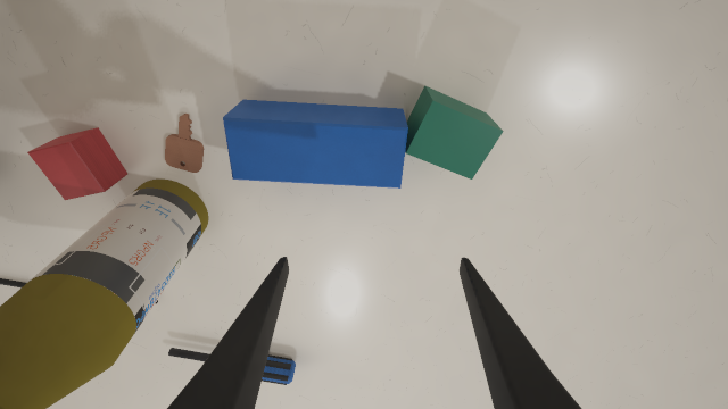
[request] Which one is more distant from the lens: the screwdriver near (x=273, y=370) or the point at (x=295, y=216)?
[reply] the screwdriver near (x=273, y=370)
[request] How far into the scene is the bottle near (x=94, y=294), counting from the camera, in cm?
[reply] 18.4 cm
[request] nearer the camera? the key near (x=183, y=148) or the block near (x=316, y=143)
[reply] the block
